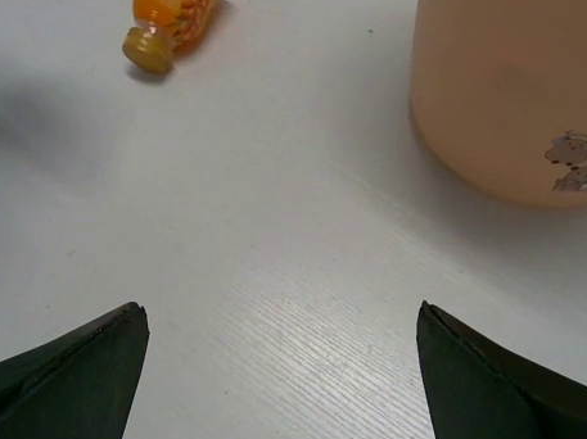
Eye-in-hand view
[request] Can you tell if the spot at column 560, row 66 is more than 500 mm away from the camera?
(A) Yes
(B) No
[reply] B
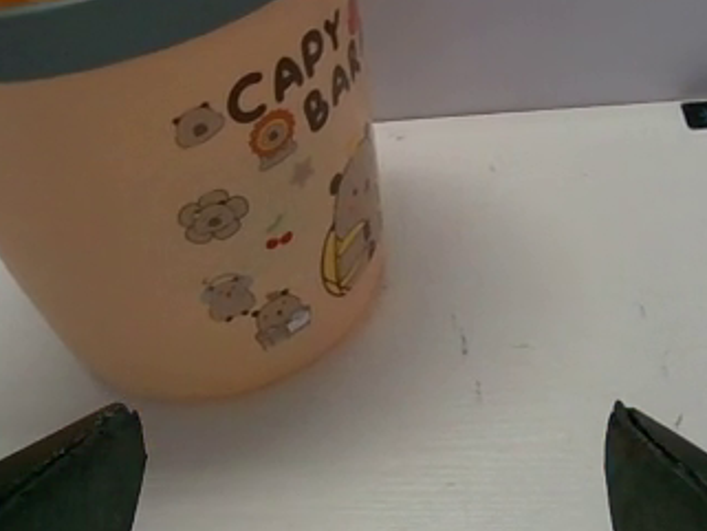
[request] Can you tell if the spot at column 238, row 221 is more than 930 mm away from the camera?
(A) Yes
(B) No
[reply] B
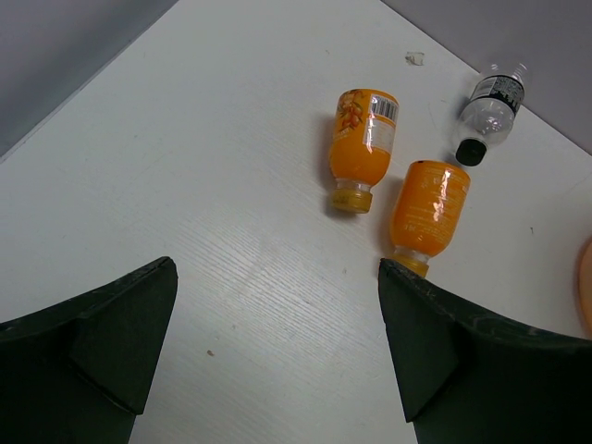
[request] Can you tell if the spot at column 166, row 126 is more than 870 mm away from the camera?
(A) No
(B) Yes
[reply] A
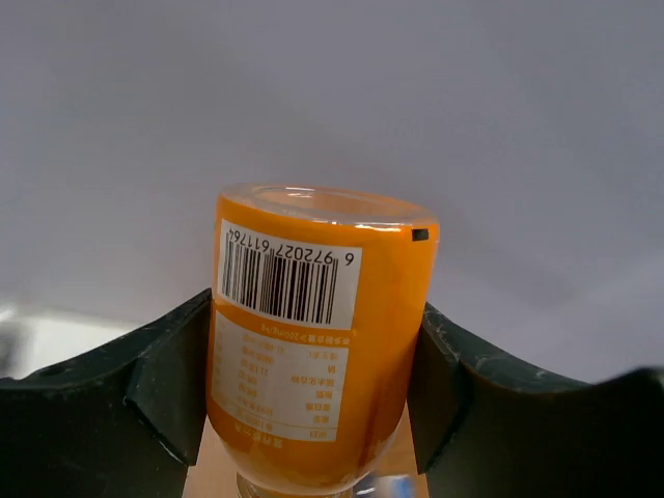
[request] Can you tell if the spot at column 195, row 39 is more than 640 mm away from the camera?
(A) Yes
(B) No
[reply] B
